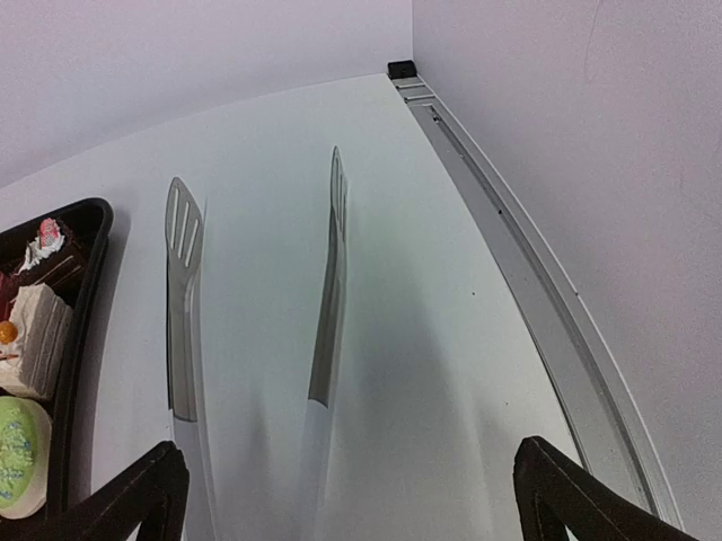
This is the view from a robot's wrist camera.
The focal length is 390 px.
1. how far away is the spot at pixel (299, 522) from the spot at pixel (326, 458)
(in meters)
roughly 0.03 meters
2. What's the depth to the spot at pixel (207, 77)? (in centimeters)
roughly 36 centimeters
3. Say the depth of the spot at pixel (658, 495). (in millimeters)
roughly 124 millimeters
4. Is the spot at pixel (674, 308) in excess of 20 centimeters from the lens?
no
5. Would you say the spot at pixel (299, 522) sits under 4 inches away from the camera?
no
